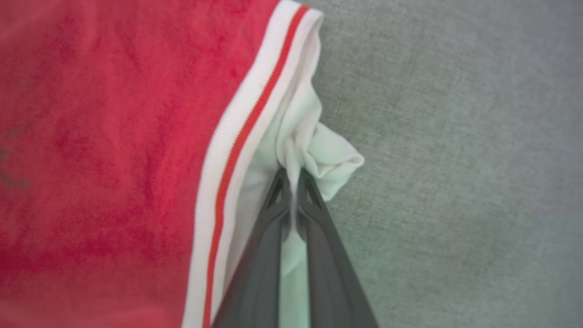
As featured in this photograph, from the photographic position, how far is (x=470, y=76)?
9.5 centimetres

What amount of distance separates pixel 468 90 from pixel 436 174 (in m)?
0.040

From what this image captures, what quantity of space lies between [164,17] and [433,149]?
12.4 cm

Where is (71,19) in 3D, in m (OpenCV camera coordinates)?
(-0.084, -0.054, 0.079)

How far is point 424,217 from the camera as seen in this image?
0.106 metres

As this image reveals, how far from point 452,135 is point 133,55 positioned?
0.138 meters

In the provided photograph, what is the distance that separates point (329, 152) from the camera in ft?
0.304

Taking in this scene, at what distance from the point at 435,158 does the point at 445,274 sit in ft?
0.211

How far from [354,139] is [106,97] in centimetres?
10.4

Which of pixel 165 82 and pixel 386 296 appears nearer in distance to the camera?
pixel 165 82

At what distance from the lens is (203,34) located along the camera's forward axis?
0.084 metres

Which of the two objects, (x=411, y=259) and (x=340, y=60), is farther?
(x=411, y=259)

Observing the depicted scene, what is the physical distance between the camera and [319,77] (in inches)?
3.55

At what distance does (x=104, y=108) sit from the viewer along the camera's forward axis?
0.089 metres

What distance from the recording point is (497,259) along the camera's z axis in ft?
0.377

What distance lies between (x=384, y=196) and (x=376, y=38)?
0.068 metres

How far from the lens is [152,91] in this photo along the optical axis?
8.8cm

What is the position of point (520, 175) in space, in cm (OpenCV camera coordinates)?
(11.5, 0.7, 10.7)

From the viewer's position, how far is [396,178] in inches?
3.97

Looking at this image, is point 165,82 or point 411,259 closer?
point 165,82

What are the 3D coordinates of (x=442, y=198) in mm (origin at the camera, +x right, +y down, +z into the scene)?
(72, 17, 105)
